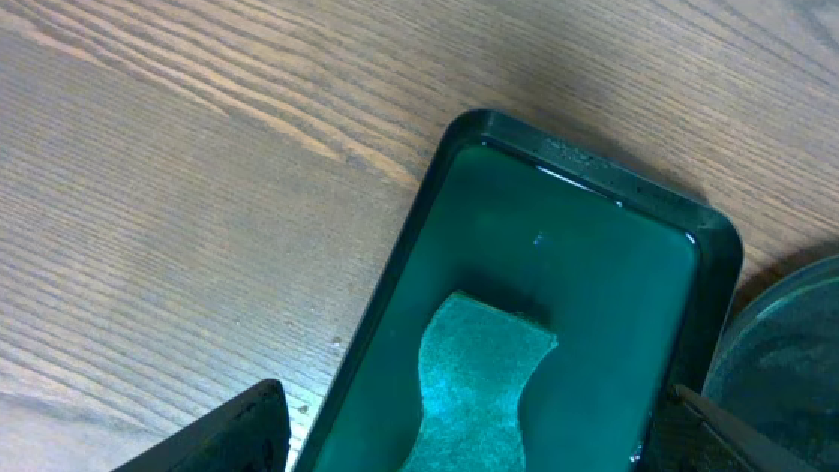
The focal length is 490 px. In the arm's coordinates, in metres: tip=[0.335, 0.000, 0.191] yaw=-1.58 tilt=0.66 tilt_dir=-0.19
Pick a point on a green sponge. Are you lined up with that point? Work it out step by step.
Green sponge: pixel (484, 348)
Spot straight below the gripper: (425, 357)
Gap right in the image ≈ 0.033 m
Gap up in the image ≈ 0.004 m
Image right, in the arm's axes = (cos(yaw), sin(yaw)) = (cos(-1.58), sin(-1.58)) = (-0.009, -1.000)
Image up, in the arm's axes = (-sin(yaw), cos(yaw)) = (1.000, -0.009)
Move = gap right * image right + gap up * image up = 0.033 * (-0.009, -1.000) + 0.004 * (1.000, -0.009) = (0.004, -0.033) m
Target = tip + move = (0.335, 0.000) + (0.004, -0.033) = (0.339, -0.033) m
Distance to move = sqrt(0.004^2 + (-0.033)^2) = 0.033 m
Lined up (within 0.02 m)? 0.033 >= 0.02, so no
